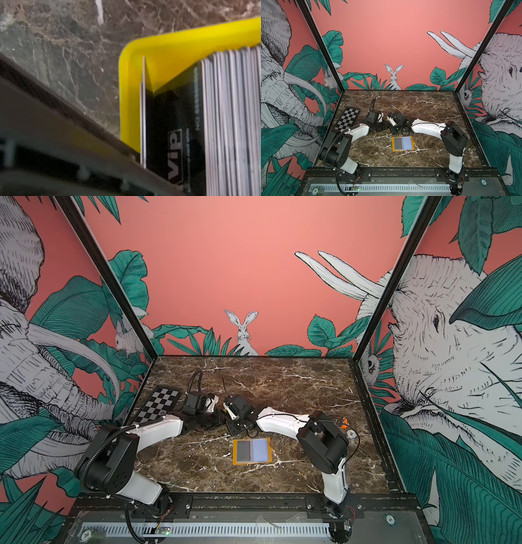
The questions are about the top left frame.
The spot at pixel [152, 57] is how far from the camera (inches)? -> about 5.0 inches
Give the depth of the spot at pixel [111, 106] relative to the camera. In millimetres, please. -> about 162 millimetres
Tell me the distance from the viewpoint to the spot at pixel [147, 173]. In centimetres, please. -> about 6.0 centimetres
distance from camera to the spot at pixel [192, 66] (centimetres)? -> about 10.8 centimetres
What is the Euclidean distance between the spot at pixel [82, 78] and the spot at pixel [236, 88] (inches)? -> about 4.5 inches
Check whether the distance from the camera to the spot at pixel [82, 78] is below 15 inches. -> yep
